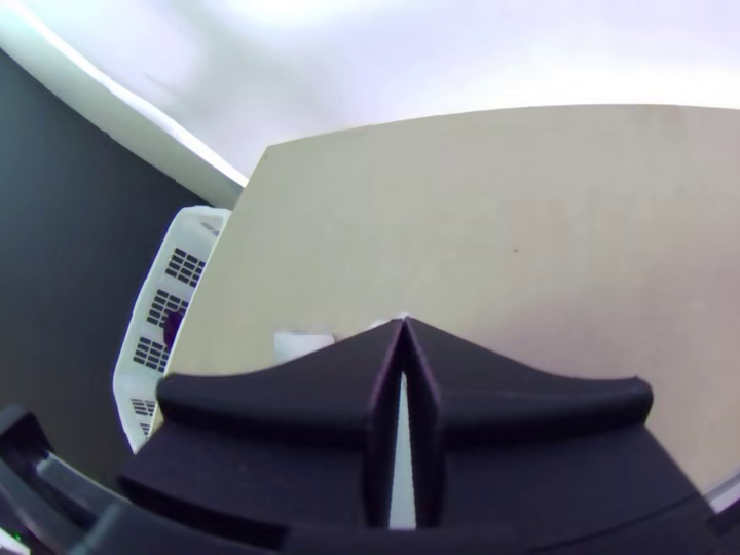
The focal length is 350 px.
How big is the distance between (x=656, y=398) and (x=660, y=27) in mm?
295

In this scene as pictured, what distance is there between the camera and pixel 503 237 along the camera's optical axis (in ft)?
0.790

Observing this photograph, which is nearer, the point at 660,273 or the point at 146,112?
the point at 660,273

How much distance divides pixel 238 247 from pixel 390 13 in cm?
38.0

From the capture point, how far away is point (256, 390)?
0.153 ft

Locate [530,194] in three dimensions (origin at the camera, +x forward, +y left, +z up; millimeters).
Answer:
(237, -119, 60)

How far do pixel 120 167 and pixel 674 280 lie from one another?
1.593 metres

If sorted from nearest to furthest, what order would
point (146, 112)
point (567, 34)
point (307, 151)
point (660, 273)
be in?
point (660, 273)
point (567, 34)
point (307, 151)
point (146, 112)

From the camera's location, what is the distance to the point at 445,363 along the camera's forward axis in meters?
0.063

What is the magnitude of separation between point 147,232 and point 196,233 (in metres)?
0.564

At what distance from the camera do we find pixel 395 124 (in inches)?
14.87

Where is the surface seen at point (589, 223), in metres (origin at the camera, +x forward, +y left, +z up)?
(0.200, -0.145, 0.033)

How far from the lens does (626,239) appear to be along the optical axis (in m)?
0.179

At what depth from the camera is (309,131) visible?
0.610 metres

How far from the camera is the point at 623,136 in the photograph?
198 mm

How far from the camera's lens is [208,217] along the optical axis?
70.2 cm

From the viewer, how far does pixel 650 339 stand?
0.499 ft

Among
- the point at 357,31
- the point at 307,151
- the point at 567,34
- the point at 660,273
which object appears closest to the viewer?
the point at 660,273

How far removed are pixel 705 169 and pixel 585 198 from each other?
3.85 inches

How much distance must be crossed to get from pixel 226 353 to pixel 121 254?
111.4cm

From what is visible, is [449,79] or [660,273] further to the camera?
[449,79]

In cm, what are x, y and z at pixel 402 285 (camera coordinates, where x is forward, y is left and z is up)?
(28.5, -2.6, -0.6)

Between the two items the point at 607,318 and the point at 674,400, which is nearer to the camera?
the point at 674,400
